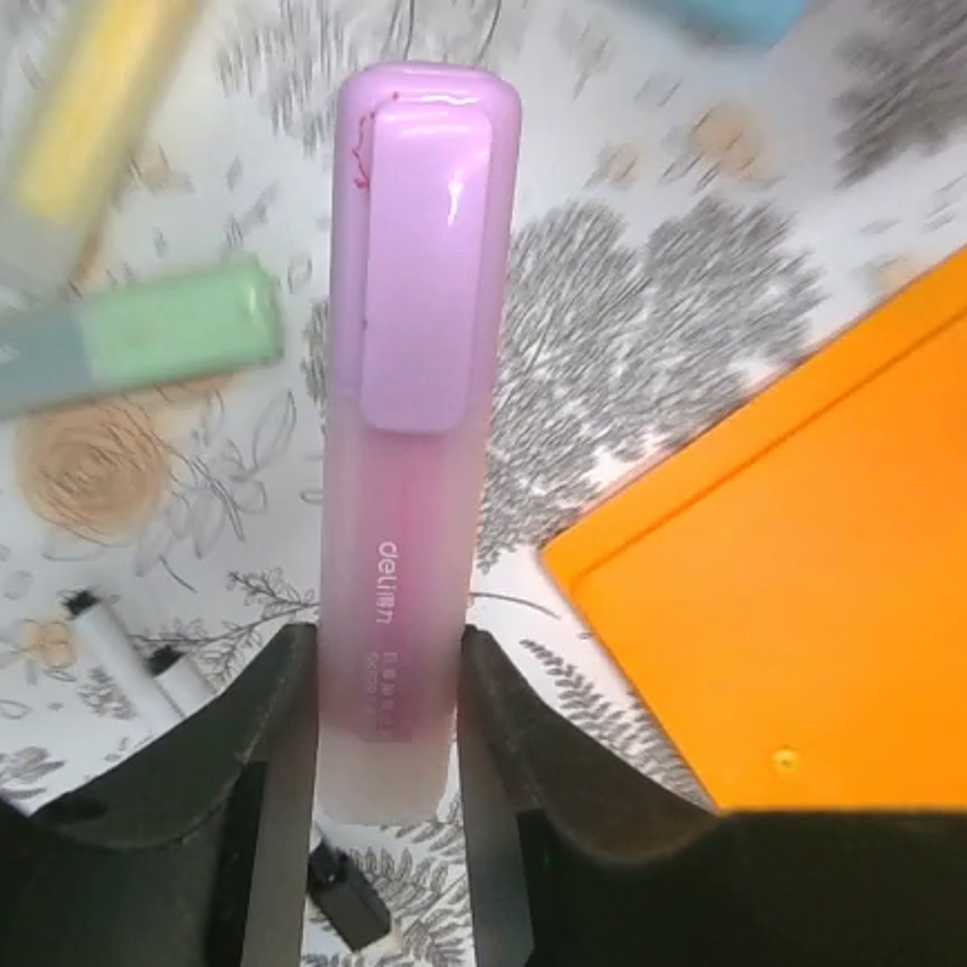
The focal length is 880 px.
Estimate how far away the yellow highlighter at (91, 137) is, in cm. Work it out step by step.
Physical span ≈ 2.2 cm
Endpoints: (35, 111), (128, 154)
Span in the image = √((128 − 35)² + (154 − 111)²) = 102 px
Depth = focal length × physical span / span in the image = 880 × 2.2 / 102 = 19.0 cm
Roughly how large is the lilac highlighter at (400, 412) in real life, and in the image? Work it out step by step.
Physical span ≈ 11.6 cm
Endpoints: (362, 820), (434, 66)
Span in the image = √((434 − 362)² + (820 − 66)²) = 757 px
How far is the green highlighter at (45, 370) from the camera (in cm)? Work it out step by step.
Physical span ≈ 2.3 cm
Endpoints: (31, 309), (53, 405)
Span in the image = √((53 − 31)² + (405 − 309)²) = 98 px
Depth = focal length × physical span / span in the image = 880 × 2.3 / 98 = 20.7 cm
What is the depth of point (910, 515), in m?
0.23
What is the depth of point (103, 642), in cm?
23.1
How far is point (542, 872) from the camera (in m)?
0.06
